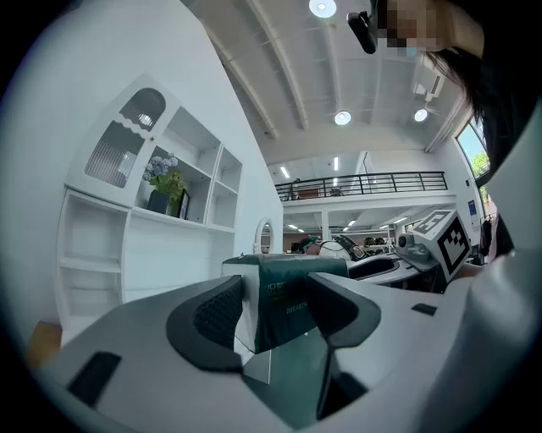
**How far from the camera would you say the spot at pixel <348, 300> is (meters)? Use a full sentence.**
In camera coordinates, the spot at pixel <348, 300> has a depth of 0.053 meters.

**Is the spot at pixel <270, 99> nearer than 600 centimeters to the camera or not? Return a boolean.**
True

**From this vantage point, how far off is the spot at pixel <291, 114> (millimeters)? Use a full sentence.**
The estimated depth of the spot at pixel <291, 114> from the camera is 4208 millimeters.

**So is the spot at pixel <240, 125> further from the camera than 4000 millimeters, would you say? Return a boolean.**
False

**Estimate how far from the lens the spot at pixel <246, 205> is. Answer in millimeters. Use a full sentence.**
The depth of the spot at pixel <246, 205> is 1580 millimeters.

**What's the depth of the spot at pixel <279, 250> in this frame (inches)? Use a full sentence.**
From the lens, the spot at pixel <279, 250> is about 100.2 inches away.

